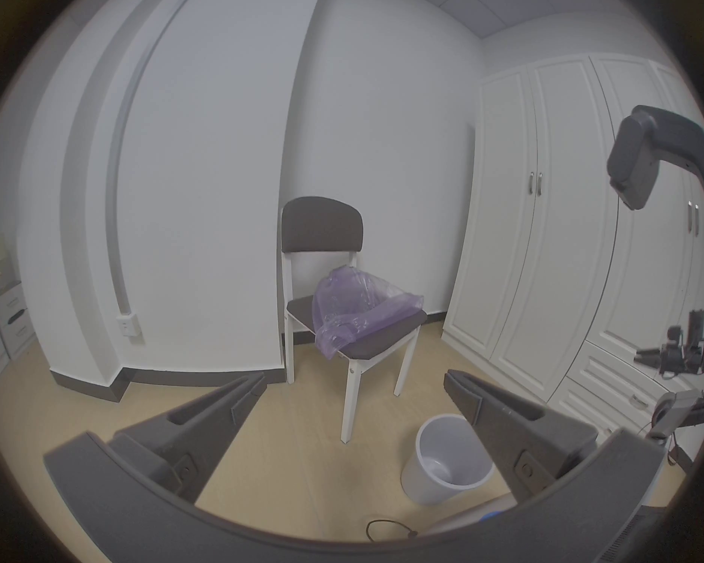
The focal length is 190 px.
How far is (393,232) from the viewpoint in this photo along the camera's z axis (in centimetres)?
110.3

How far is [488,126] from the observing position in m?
0.796

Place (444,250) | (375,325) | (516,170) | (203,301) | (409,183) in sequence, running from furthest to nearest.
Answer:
1. (444,250)
2. (409,183)
3. (516,170)
4. (203,301)
5. (375,325)

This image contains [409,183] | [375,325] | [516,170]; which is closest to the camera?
[375,325]

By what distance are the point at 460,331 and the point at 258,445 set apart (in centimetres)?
122.0

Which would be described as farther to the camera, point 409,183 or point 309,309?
point 409,183

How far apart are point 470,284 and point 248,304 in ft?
3.836

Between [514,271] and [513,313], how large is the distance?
21.1 cm

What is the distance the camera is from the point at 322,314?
504mm

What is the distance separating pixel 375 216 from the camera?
1.034 m

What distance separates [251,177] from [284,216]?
0.175m

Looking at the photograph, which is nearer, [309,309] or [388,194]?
[309,309]

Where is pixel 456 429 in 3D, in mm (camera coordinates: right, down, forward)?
(317, 450, 461)

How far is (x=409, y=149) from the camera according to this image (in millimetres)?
979

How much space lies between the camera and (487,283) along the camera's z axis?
961 millimetres

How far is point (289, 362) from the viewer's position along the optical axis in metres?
0.780

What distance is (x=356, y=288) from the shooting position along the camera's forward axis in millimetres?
599

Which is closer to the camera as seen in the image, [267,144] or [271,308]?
[267,144]

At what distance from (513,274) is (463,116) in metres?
1.177

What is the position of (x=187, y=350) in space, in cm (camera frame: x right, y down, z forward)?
(-67.4, 28.3, 62.4)

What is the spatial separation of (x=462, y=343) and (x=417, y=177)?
3.493 ft

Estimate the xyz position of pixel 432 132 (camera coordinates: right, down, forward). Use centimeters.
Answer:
(50.7, -93.6, 99.0)

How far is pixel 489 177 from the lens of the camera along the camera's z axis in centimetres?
87.7
